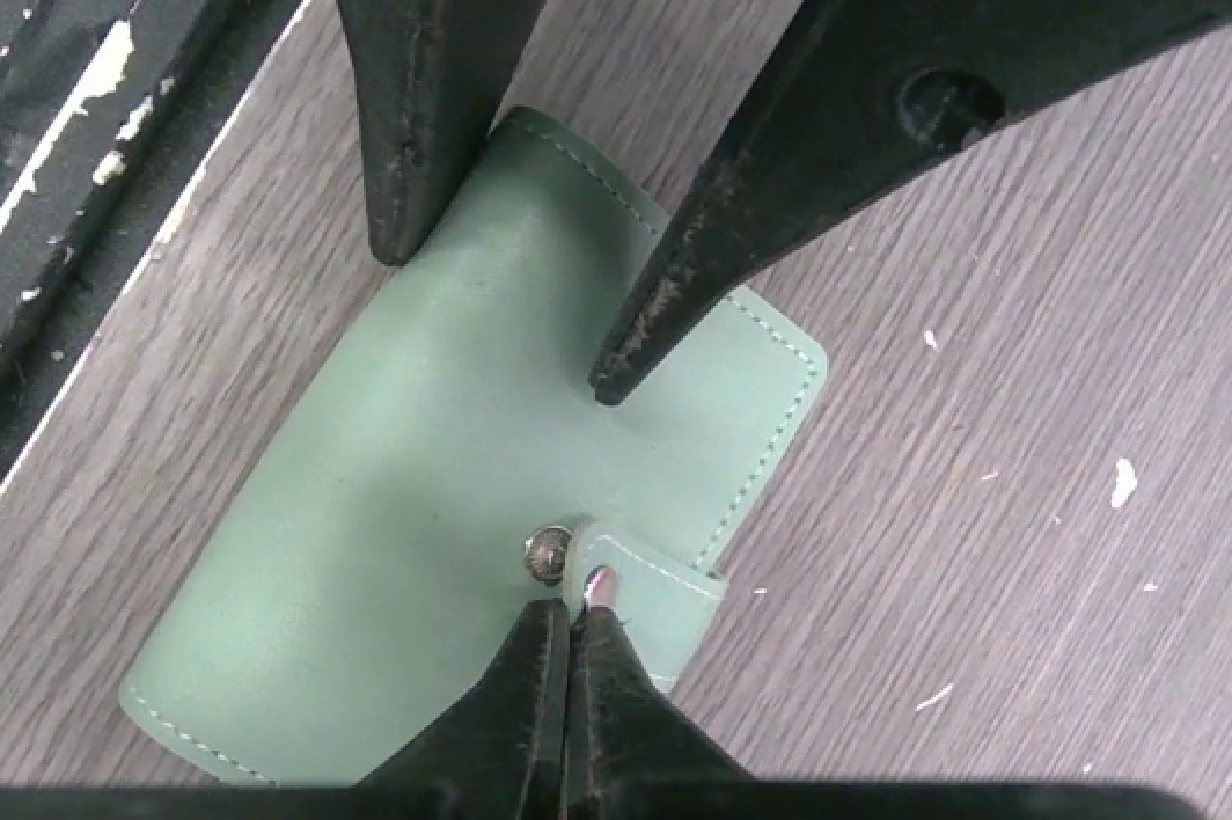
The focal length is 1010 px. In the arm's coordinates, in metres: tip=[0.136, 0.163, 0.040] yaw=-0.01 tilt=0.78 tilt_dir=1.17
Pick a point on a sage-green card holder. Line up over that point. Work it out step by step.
Sage-green card holder: pixel (450, 445)
Spot straight below the gripper: (503, 576)
Offset right in the picture ≈ -0.015 m
Offset up in the picture ≈ 0.026 m
Picture right, in the arm's axes = (cos(yaw), sin(yaw)) = (cos(-0.01), sin(-0.01)) = (1.000, -0.010)
Picture up, in the arm's axes = (-sin(yaw), cos(yaw)) = (0.010, 1.000)
Move = offset right · picture right + offset up · picture up = -0.015 · (1.000, -0.010) + 0.026 · (0.010, 1.000) = (-0.015, 0.026) m
New position = tip + move = (0.136, 0.163) + (-0.015, 0.026) = (0.121, 0.189) m
Length of the move = √((-0.015)² + 0.026²) = 0.030 m
Lined up already (within 0.02 m)? 0.030 ≥ 0.02, so no
